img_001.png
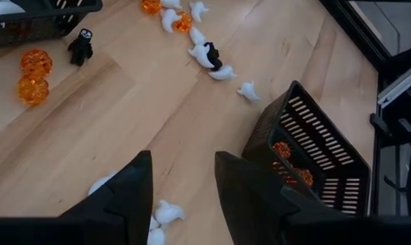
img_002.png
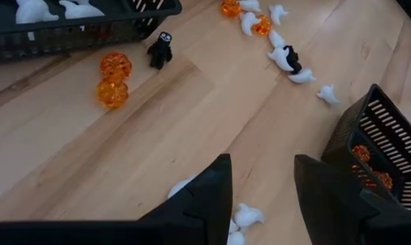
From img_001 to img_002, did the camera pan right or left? Left
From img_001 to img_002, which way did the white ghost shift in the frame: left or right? Right
